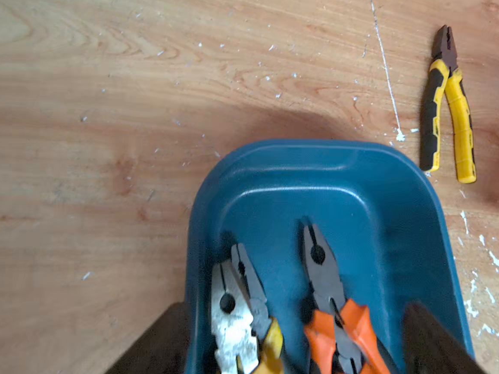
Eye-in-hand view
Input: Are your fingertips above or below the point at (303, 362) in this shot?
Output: above
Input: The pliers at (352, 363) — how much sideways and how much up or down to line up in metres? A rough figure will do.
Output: right by 0.04 metres, then down by 0.12 metres
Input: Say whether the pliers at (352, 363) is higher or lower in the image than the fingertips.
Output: lower
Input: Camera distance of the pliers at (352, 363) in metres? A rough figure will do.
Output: around 0.20 metres
